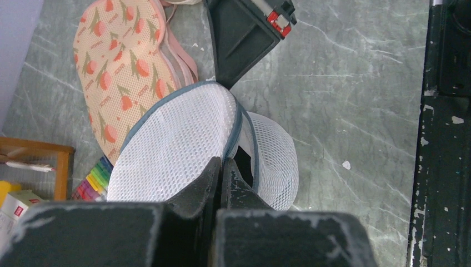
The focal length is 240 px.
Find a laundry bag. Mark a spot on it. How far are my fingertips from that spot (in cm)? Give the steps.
Where the fingertips would meet: at (225, 163), depth: about 14.9 cm
Laundry bag: at (136, 66), depth: about 36.5 cm
Forward = object depth - fingertip depth = 36.5 - 14.9 = 21.6 cm
Right of the fingertips: about -14.5 cm
Down from the fingertips: about -12.2 cm
Straight-line distance = sqrt(forward^2 + right^2 + down^2) = sqrt(21.6^2 + (-14.5)^2 + (-12.2)^2) = 28.7 cm
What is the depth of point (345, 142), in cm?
30.0
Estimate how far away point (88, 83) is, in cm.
38.9
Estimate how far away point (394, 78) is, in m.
0.298
